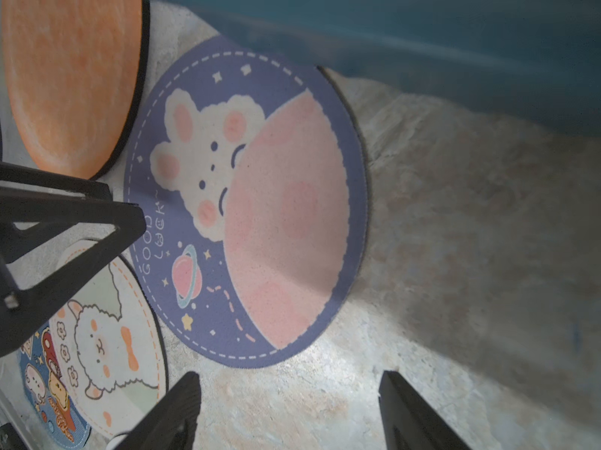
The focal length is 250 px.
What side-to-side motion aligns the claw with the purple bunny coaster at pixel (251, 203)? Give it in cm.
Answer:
The TCP must translate sideways to align with the purple bunny coaster at pixel (251, 203), by 2.4cm to the left.
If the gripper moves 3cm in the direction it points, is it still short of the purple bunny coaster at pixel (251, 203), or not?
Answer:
yes
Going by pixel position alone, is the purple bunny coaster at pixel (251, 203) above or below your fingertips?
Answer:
In the 2D image, the purple bunny coaster at pixel (251, 203) is above the fingertips.
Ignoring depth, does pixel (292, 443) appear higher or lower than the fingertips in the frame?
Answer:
Pixel (292, 443) is lower in the frame.
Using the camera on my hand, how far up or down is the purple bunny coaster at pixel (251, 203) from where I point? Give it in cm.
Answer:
To bring the jaws onto the purple bunny coaster at pixel (251, 203) vertically in the wrist view, the gripper should travel 3.8cm up.
